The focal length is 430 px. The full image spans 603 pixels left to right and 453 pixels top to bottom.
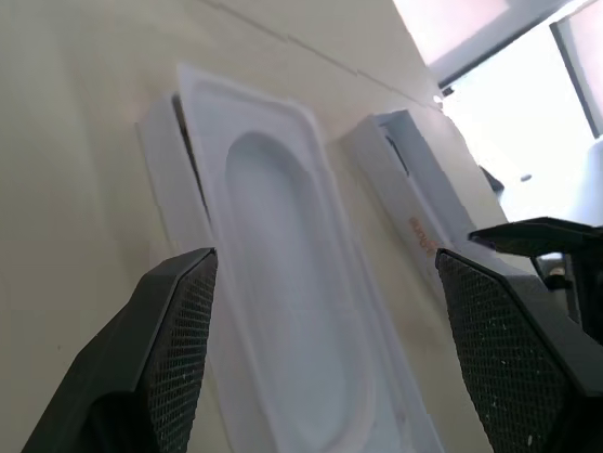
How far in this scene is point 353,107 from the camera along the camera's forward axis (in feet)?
1.171

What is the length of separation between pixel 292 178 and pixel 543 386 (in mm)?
157

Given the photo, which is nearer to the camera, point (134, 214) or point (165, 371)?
point (165, 371)

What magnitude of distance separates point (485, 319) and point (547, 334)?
0.016m

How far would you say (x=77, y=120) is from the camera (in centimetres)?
13.9

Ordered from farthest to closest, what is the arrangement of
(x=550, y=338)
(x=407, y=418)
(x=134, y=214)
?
(x=407, y=418)
(x=134, y=214)
(x=550, y=338)

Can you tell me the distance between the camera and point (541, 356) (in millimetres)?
64

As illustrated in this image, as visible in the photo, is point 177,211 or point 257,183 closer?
point 177,211

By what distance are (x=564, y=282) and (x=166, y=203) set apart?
8.61 inches

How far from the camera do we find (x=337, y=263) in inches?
7.88

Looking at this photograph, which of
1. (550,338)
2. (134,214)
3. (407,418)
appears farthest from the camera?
(407,418)

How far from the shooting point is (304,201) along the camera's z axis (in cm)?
20.7

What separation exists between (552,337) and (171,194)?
120 mm

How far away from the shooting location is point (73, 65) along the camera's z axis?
148mm

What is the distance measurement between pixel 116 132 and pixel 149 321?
4.12 inches

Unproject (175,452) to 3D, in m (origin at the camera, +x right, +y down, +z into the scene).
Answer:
(-0.020, 0.037, 0.069)

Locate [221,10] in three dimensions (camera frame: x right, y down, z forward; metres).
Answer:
(-0.048, -0.130, 0.255)

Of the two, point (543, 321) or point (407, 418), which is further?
point (407, 418)

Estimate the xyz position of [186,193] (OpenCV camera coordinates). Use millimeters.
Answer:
(-38, -11, 142)

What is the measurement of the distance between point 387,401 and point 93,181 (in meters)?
0.144

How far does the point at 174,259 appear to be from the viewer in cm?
9.3

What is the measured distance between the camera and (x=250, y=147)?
0.190 metres

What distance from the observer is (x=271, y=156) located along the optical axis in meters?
0.200
